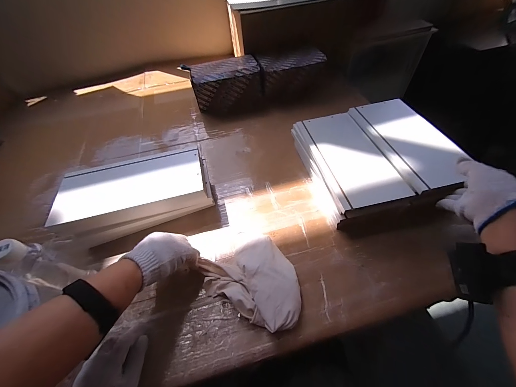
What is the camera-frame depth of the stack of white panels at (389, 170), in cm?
55.2
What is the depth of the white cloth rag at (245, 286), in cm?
41.8
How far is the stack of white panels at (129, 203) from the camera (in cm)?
52.4
